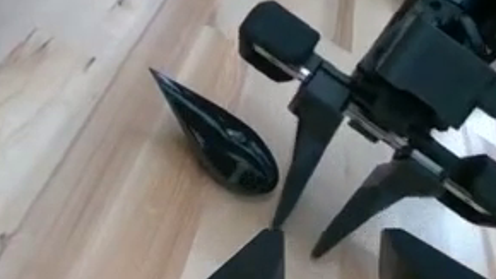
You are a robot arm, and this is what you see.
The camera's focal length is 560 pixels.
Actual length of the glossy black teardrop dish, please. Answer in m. approximately 0.102 meters
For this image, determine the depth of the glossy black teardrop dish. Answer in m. approximately 0.319 meters
